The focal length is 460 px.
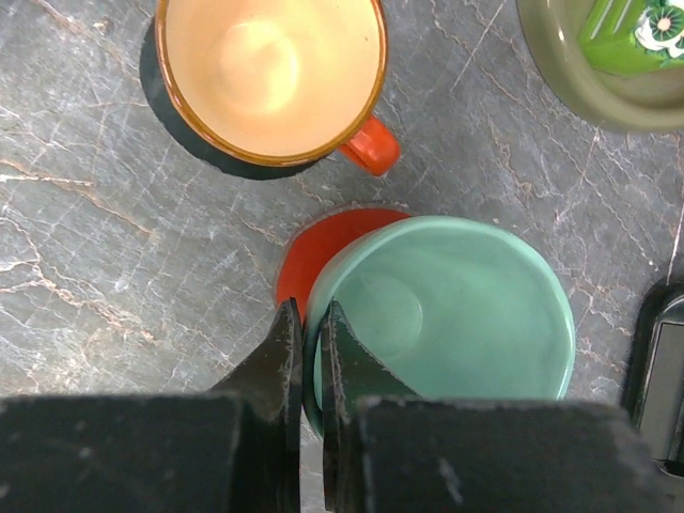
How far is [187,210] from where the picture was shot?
0.602 ft

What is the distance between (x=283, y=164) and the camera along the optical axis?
135 mm

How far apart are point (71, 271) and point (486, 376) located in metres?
0.16

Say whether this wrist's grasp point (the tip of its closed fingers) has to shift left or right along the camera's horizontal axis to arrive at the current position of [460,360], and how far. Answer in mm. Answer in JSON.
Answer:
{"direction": "right", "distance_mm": 51}

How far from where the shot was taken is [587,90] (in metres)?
0.21

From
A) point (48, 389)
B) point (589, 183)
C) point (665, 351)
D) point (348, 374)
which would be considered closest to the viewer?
point (348, 374)

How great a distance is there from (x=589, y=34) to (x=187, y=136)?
0.18 meters

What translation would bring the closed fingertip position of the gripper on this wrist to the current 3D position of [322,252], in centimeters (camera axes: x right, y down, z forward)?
(0.0, -1.9, 4.6)

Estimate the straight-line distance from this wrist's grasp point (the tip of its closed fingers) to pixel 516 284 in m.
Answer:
0.07

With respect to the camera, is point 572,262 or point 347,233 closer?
point 347,233

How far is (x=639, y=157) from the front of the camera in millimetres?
253

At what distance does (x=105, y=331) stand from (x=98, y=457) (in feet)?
0.57

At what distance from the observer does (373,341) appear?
18.2 cm

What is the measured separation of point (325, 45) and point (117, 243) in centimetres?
10.8

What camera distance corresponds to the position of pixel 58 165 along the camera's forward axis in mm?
164

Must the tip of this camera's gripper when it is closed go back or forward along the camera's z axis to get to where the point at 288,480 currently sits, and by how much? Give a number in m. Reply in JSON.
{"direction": "back", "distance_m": 0.092}

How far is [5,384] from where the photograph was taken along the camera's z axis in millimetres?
177

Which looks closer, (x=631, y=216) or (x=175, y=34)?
(x=175, y=34)

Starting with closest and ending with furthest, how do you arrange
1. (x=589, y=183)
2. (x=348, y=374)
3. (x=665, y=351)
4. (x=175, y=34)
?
(x=348, y=374) → (x=175, y=34) → (x=589, y=183) → (x=665, y=351)

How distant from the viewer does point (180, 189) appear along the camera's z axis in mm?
181

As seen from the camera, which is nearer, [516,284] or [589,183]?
[516,284]

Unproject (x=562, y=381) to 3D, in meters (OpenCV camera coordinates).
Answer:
(0.067, 0.038, 0.143)

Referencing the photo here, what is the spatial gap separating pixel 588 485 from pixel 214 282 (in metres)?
0.18

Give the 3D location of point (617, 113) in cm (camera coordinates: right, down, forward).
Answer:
(12.9, -6.7, 22.2)

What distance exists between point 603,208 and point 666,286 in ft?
0.22

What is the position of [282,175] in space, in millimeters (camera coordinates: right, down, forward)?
(-25, -34, 192)

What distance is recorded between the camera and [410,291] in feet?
0.59
